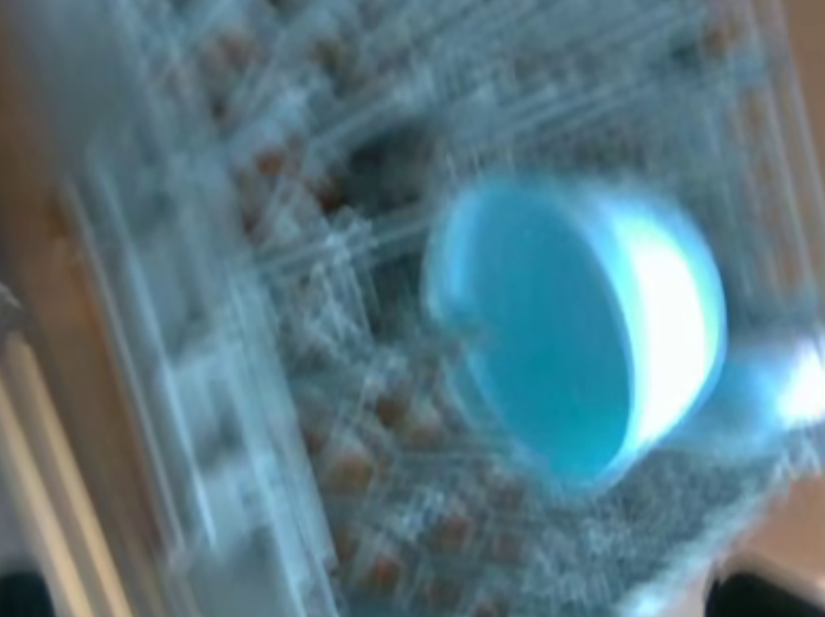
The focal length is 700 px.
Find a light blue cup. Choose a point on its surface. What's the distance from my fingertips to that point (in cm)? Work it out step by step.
Where the fingertips would meet: at (377, 599), depth ≈ 9.5 cm
Light blue cup: at (571, 278), depth ≈ 23.9 cm
Ahead = object depth − fingertip depth = 23.9 − 9.5 = 14.4 cm
Right of the fingertips ≈ 6.6 cm
Down from the fingertips ≈ -6.0 cm
Total distance = √(ahead² + right² + down²) = √(14.4² + 6.6² + (-6.0)²) = 16.9 cm
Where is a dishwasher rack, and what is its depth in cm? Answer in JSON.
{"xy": [281, 105], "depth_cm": 32.8}
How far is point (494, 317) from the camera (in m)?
0.273
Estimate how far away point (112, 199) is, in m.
0.254
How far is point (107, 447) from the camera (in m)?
0.271
